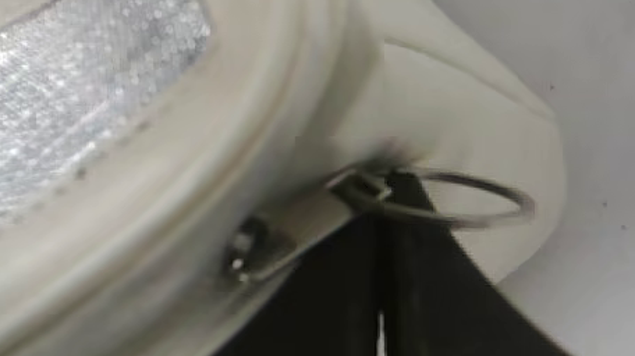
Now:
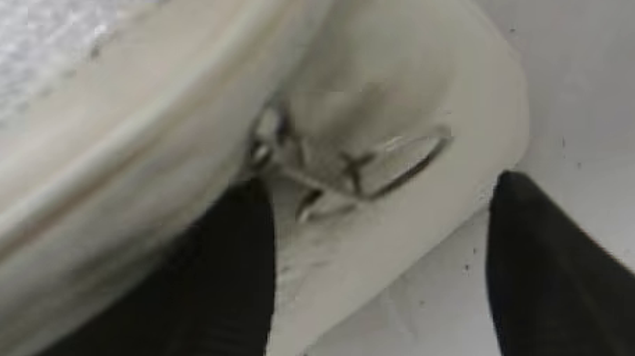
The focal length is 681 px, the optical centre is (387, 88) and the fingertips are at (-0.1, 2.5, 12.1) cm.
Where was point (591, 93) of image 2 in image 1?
[631, 153]
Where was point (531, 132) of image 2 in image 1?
[568, 194]
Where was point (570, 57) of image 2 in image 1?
[609, 115]
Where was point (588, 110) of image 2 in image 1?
[629, 170]
